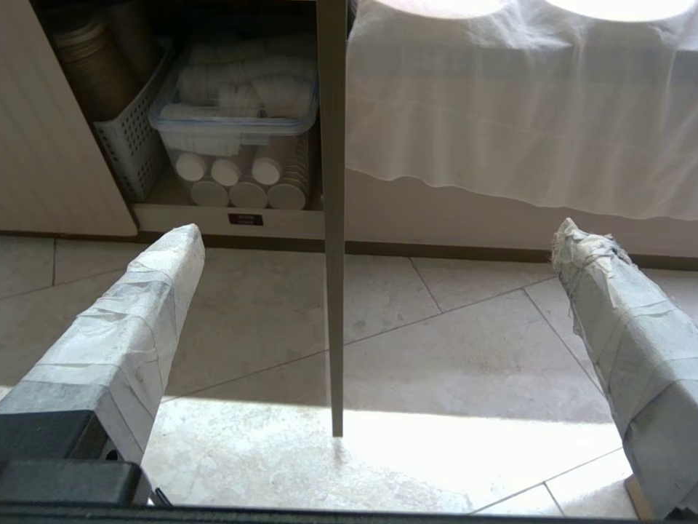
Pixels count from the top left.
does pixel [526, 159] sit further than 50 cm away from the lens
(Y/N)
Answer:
Y
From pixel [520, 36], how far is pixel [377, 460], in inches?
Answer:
Roughly 27.3 in in a straight line.
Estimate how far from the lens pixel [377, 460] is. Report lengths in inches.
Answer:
30.2 in from the camera.
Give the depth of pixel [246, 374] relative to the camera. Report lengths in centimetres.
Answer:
That's 85.9 cm.
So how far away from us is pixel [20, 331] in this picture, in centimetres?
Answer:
Looks like 90.5 cm.
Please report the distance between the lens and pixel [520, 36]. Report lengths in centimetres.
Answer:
About 69.2 cm.
